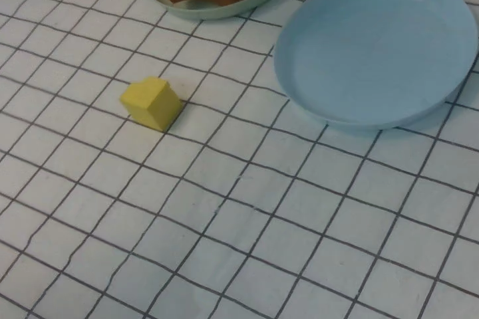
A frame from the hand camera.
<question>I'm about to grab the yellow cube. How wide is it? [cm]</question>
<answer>The yellow cube: about 5.1 centimeters.</answer>
